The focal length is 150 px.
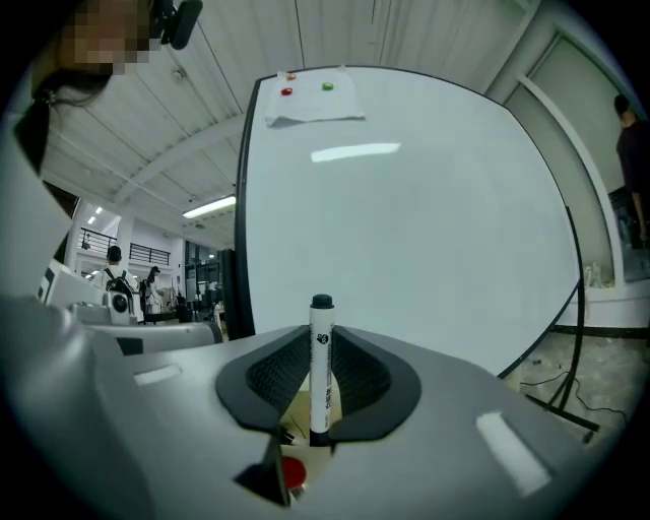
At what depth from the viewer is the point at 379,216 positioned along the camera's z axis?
0.645ft

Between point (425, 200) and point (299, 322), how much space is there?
0.805 ft

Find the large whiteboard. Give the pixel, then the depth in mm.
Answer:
(405, 223), 193 mm

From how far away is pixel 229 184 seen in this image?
199.0cm

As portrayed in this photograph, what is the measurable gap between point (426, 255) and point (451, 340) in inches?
5.04

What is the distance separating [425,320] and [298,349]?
17.0 centimetres

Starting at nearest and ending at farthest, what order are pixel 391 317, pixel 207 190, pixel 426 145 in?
pixel 391 317, pixel 426 145, pixel 207 190

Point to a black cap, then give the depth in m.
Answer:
(322,302), 0.104 m

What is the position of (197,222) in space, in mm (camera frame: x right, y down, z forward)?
(-2647, -720, 2577)

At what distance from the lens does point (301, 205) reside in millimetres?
205

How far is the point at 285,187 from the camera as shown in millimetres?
211

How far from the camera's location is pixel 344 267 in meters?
0.189

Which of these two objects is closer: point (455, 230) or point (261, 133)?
point (455, 230)

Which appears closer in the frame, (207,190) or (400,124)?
(400,124)

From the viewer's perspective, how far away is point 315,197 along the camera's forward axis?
0.206m

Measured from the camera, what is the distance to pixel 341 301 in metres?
0.183

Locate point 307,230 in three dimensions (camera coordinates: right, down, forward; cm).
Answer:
(-2.5, -3.7, 19.9)

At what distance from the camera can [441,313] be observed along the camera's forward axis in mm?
172
